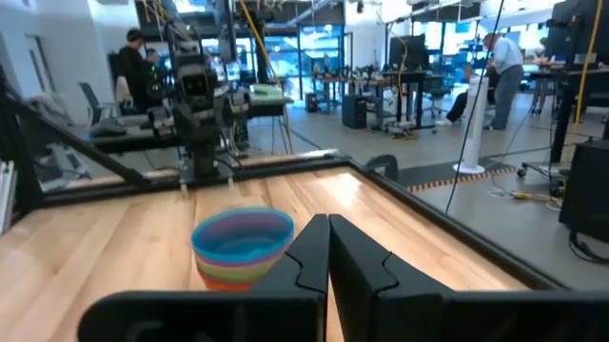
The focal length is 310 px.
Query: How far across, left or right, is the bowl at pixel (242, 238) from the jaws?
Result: Left by 90 millimeters.
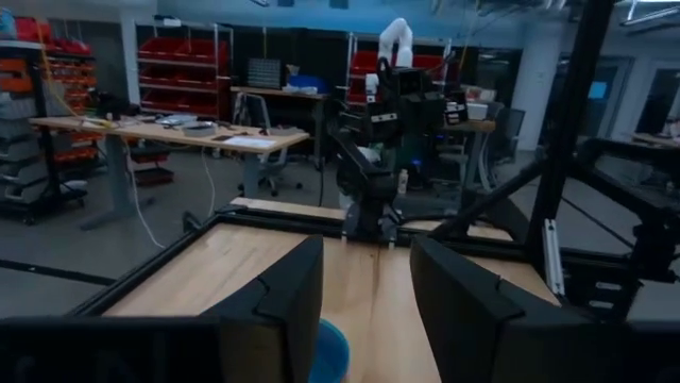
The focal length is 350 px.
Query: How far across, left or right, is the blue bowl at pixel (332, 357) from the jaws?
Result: Left by 23 millimeters.
